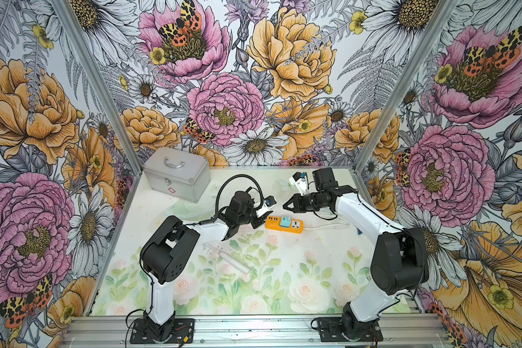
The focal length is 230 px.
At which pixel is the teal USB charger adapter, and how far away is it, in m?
(286, 222), 0.947 m
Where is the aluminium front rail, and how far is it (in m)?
(223, 340), 0.742 m
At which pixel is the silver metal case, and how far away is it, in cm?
(186, 176), 99.3 cm
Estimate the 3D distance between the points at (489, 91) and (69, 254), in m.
1.33
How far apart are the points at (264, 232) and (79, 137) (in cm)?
78.9
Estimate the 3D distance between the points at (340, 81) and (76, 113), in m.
0.99
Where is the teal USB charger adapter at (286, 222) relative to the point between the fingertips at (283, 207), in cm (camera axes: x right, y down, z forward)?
2.1, 6.5, 5.2
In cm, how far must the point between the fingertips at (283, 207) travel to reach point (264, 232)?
16.2
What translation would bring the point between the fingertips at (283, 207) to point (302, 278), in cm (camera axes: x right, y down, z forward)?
6.6, 26.3, -2.4
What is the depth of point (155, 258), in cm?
52.0
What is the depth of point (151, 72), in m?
0.89
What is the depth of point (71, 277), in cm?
77.5
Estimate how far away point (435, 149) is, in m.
0.79
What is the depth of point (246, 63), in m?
0.87
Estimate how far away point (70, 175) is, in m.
0.77
